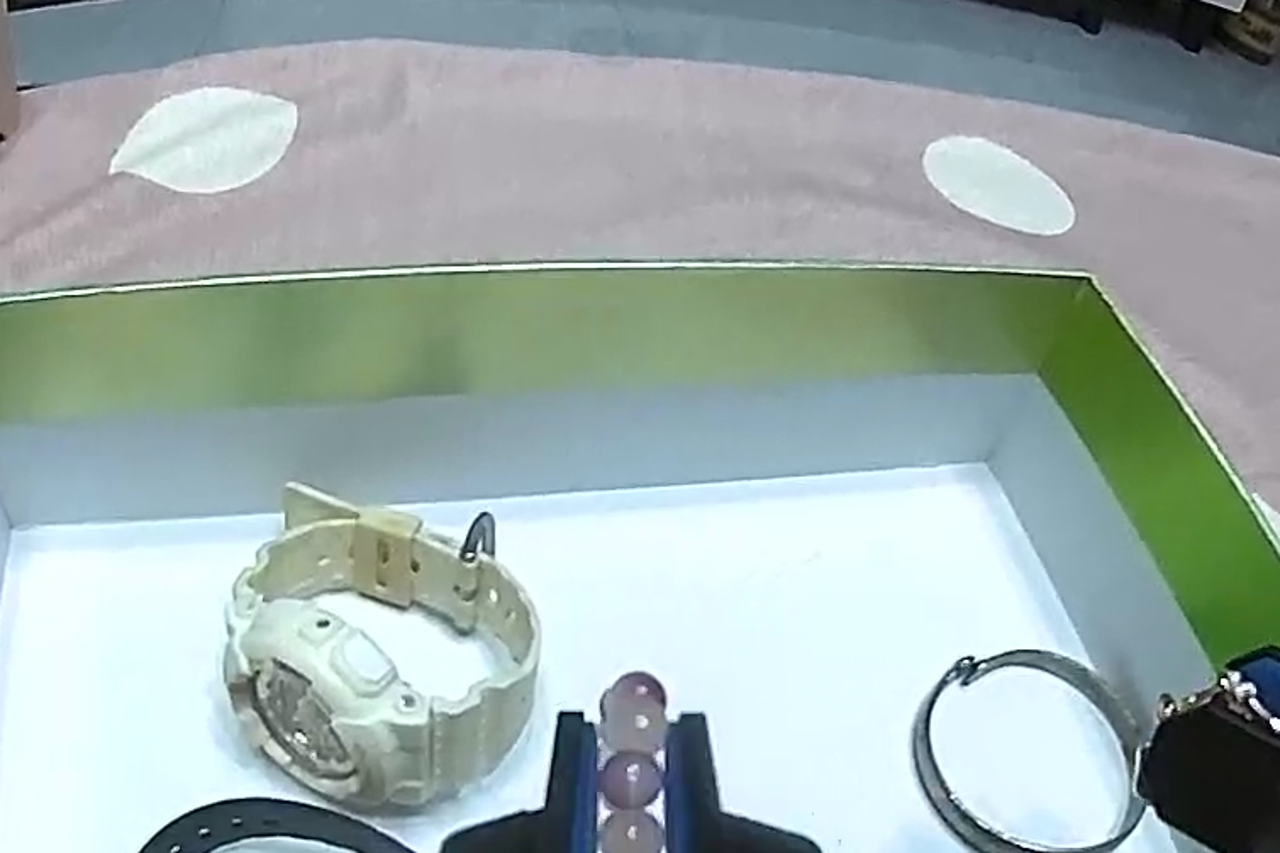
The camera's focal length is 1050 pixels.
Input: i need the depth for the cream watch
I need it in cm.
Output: Around 17.5 cm.
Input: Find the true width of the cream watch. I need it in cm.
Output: Around 5.9 cm.
